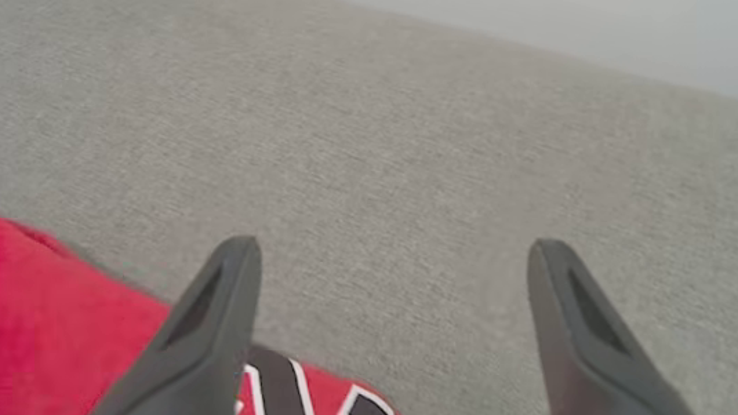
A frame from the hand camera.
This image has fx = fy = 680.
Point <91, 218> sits 0.309 m from the camera.
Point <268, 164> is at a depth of 0.328 m.
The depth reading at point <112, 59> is 0.392 m.
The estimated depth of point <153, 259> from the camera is 0.293 m.
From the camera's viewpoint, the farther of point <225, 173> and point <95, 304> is point <225, 173>.
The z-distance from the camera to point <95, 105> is 0.362 m.
